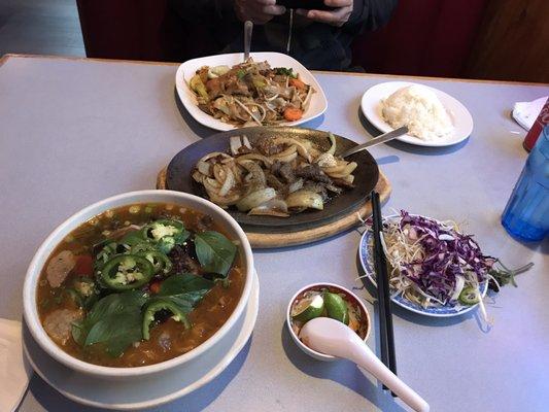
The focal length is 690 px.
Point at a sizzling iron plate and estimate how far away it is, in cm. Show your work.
Pixel: (292, 221)
Edges: (168, 166), (374, 186)
Apparent size = √((374 - 168)² + (186 - 166)²) = 207 px
True size ≈ 25.4 cm
Depth = focal length × true size / apparent size = 690 × 25.4 / 207 = 84.7 cm
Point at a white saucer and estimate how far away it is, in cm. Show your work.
Pixel: (144, 384)
Edges: (56, 388), (245, 343)
Apparent size = √((245 - 56)² + (388 - 343)²) = 194 px
True size ≈ 17.0 cm
Depth = focal length × true size / apparent size = 690 × 17.0 / 194 = 60.5 cm
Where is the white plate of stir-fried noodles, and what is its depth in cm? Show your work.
Pixel: (249, 91)
Edges: (176, 87), (324, 96)
Apparent size = √((324 - 176)² + (96 - 87)²) = 148 px
True size ≈ 22.5 cm
Depth = focal length × true size / apparent size = 690 × 22.5 / 148 = 104.9 cm
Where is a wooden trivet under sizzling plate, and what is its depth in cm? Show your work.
Pixel: (311, 232)
Edges: (157, 186), (387, 199)
Apparent size = √((387 - 157)² + (199 - 186)²) = 230 px
True size ≈ 26.6 cm
Depth = focal length × true size / apparent size = 690 × 26.6 / 230 = 79.8 cm
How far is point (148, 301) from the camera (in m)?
0.634
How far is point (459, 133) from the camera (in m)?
1.004
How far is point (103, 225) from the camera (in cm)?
70.2
